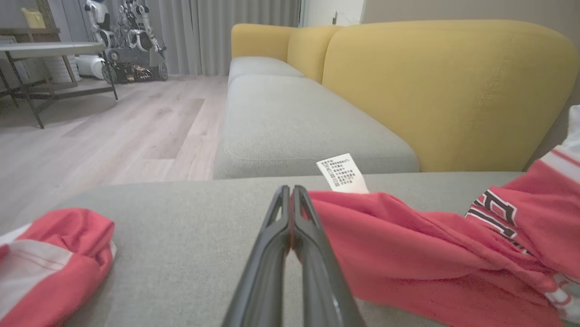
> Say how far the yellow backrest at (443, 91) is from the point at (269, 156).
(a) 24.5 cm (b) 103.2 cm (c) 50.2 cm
c
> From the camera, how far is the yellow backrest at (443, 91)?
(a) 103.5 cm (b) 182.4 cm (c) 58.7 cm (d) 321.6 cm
c
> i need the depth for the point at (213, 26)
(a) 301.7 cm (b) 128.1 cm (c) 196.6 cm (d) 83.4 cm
a
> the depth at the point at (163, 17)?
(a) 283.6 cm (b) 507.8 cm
a
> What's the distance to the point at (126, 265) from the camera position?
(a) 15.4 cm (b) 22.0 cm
b
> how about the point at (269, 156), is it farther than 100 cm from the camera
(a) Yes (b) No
b
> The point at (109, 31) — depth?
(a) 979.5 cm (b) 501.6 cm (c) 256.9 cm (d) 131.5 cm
c
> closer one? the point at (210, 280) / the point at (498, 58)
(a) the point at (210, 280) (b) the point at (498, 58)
a
